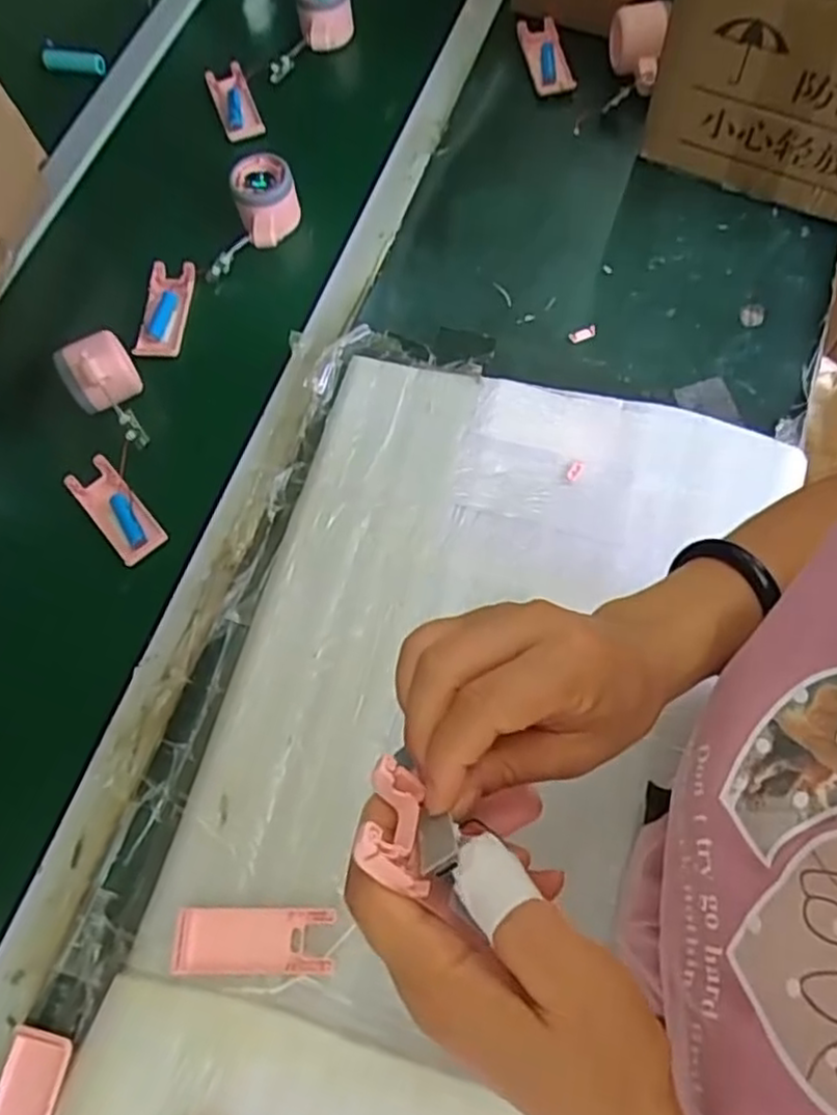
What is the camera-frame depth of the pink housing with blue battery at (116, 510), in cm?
61.2
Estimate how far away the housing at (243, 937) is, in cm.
48.8
